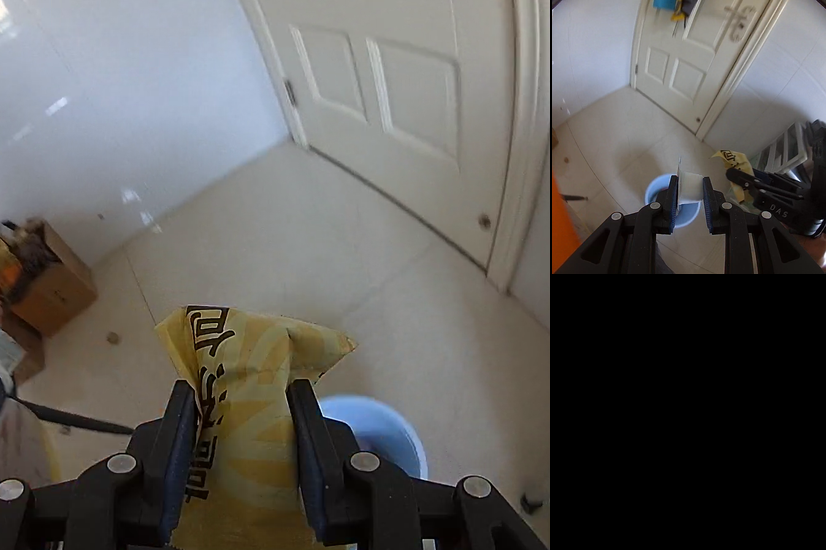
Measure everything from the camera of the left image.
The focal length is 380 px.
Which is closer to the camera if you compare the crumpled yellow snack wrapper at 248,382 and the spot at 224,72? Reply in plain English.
Pretty sure it's the crumpled yellow snack wrapper at 248,382.

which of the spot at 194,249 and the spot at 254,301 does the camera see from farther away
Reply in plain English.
Looks like the spot at 194,249.

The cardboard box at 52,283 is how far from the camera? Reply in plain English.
The depth is 1076 mm.

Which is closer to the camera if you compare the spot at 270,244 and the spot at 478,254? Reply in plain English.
The spot at 478,254 is closer to the camera.

